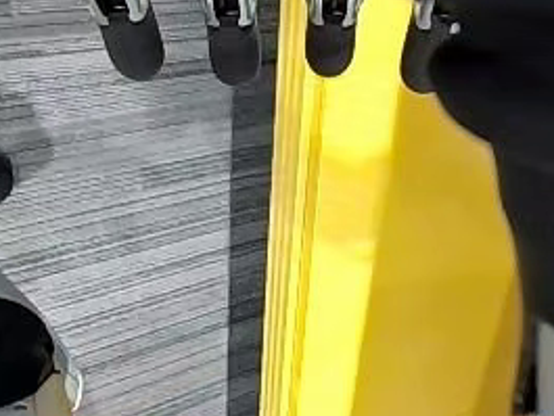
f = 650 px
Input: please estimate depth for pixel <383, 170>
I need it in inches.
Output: 21.5
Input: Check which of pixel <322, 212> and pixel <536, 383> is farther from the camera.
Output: pixel <322, 212>
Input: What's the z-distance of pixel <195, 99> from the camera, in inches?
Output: 25.5
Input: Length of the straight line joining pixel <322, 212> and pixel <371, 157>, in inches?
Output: 2.3
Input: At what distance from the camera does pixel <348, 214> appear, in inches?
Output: 21.5
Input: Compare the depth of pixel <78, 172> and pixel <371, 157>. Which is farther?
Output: pixel <78, 172>
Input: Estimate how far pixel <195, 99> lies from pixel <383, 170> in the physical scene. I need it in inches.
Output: 8.3
